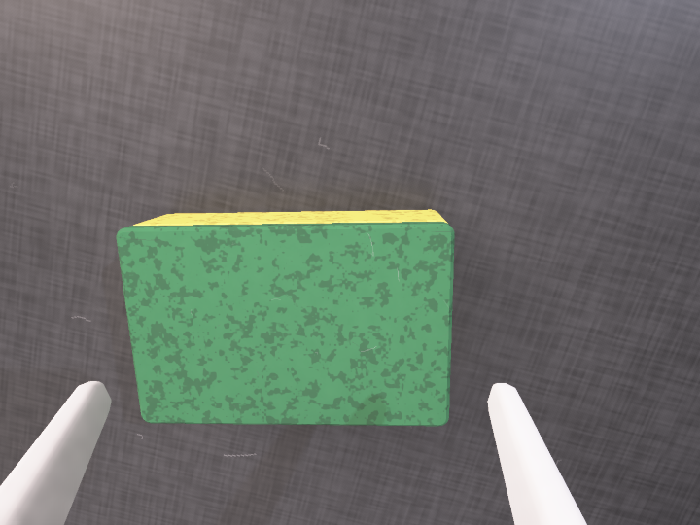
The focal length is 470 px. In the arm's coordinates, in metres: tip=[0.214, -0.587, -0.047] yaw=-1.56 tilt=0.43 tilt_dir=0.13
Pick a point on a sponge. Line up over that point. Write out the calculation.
Sponge: at (291, 317)
Going straight down, the gripper lands at: (318, 329)
Gap right in the picture ≈ -0.008 m
Gap up in the picture ≈ 0.004 m
Picture right, in the arm's axes = (cos(yaw), sin(yaw)) = (cos(-1.56), sin(-1.56)) = (0.011, -1.000)
Picture up, in the arm's axes = (-sin(yaw), cos(yaw)) = (1.000, 0.011)
Move = gap right * picture right + gap up * picture up = -0.008 * (0.011, -1.000) + 0.004 * (1.000, 0.011) = (0.004, 0.008) m
Goal = tip + move = (0.214, -0.587) + (0.004, 0.008) = (0.218, -0.579) m
Distance to move = sqrt(0.004^2 + 0.008^2) = 0.009 m
Lined up to begin with (within 0.02 m)? 0.009 < 0.02, so yes
